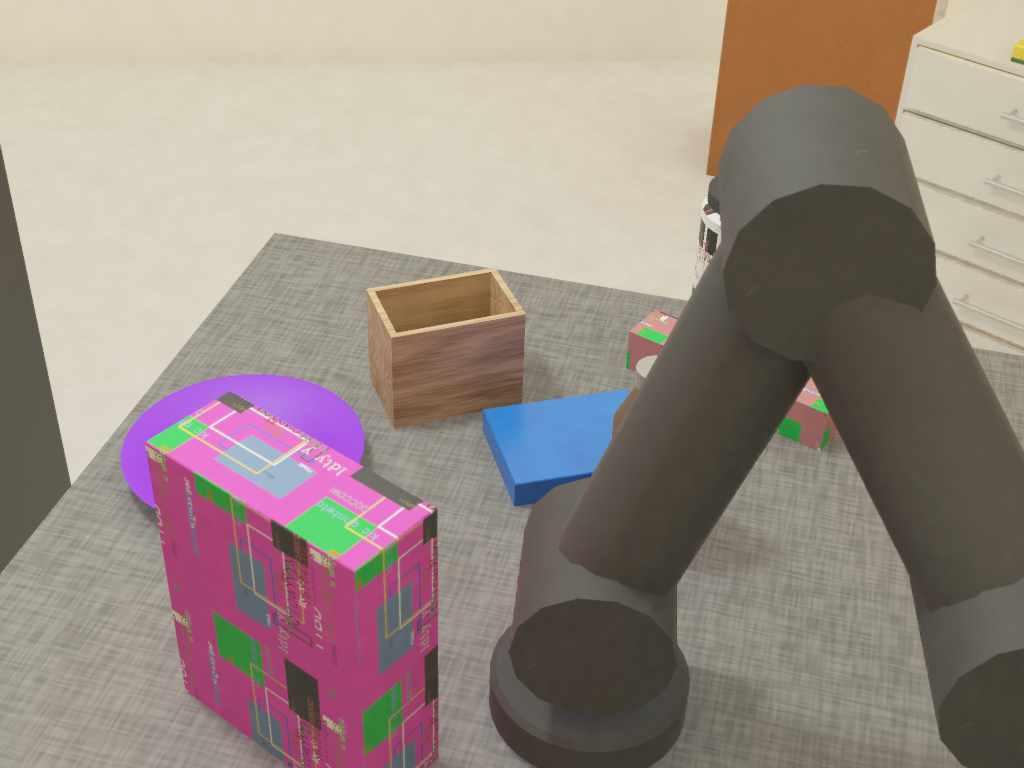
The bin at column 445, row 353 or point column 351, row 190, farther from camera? Point column 351, row 190.
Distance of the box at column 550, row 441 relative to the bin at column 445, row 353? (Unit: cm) 11 cm.
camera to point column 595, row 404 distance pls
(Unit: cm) 112 cm.
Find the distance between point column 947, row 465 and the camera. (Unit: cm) 64 cm.
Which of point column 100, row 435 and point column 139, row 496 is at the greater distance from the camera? Point column 100, row 435.
